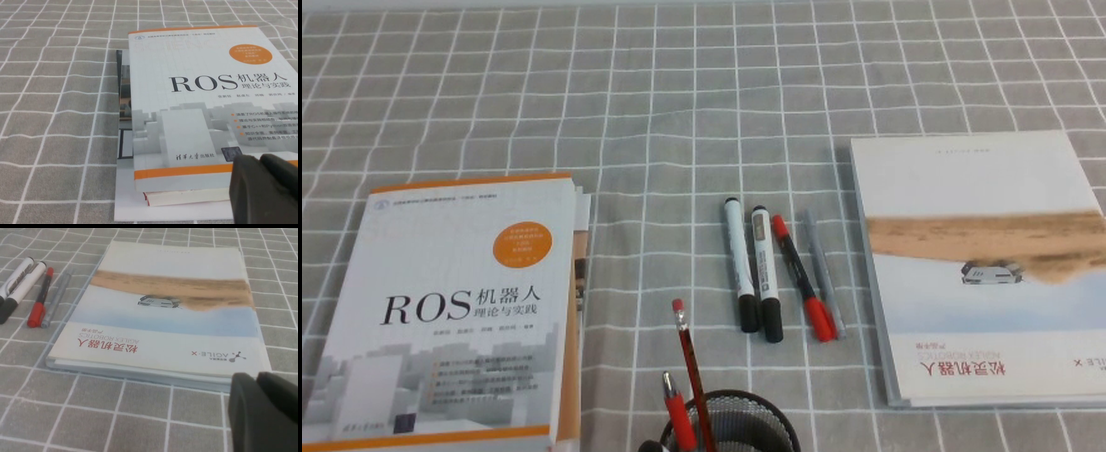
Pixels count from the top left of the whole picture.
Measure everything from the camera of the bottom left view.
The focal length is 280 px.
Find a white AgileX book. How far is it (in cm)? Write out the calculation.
Pixel: (163, 308)
Opposite edges: (80, 299), (258, 324)
Span in pixels = √((258 − 80)² + (324 − 299)²) = 180 px
Real span ≈ 21.5 cm
Depth = focal length × real span ÷ span in pixels = 280 × 21.5 ÷ 180 = 33.4 cm
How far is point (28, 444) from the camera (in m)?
0.23
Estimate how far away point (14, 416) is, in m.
0.25
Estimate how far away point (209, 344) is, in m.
0.30
